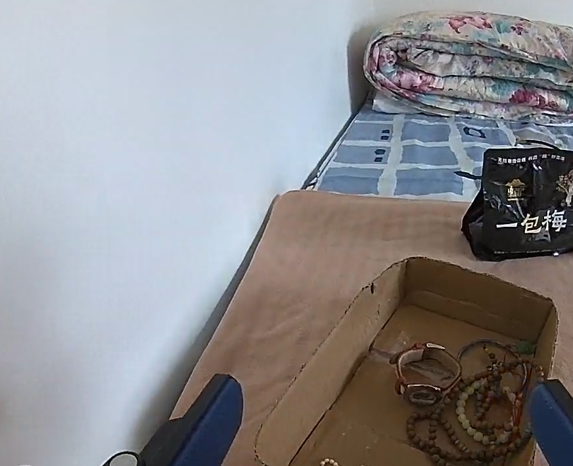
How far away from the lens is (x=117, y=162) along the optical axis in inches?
12.53

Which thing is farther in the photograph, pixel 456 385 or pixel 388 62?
pixel 388 62

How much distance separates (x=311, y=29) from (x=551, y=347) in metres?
0.72

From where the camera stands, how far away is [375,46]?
3.408ft

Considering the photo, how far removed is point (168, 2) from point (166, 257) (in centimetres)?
25.0

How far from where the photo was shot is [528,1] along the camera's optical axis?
119.7cm

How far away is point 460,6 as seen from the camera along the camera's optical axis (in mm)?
1311

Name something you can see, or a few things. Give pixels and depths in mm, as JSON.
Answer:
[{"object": "open cardboard box", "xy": [315, 357], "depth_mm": 305}, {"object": "watch", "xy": [427, 377], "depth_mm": 326}, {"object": "folded floral quilt", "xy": [480, 65], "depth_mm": 1005}, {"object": "black snack bag", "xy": [549, 213], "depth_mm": 444}]

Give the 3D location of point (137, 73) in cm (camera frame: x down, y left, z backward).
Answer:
(-13.9, 13.8, -32.3)

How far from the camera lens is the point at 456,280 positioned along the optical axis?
0.38 m

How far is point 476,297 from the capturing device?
1.211 feet

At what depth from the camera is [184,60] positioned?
38.7cm

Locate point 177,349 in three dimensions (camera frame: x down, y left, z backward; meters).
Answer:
(0.116, 0.117, -0.401)

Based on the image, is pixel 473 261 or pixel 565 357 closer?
pixel 565 357

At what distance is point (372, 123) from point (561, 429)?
3.566 ft

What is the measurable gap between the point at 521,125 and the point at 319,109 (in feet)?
2.04

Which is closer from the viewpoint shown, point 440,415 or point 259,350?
point 440,415

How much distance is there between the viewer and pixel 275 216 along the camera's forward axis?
0.61 meters
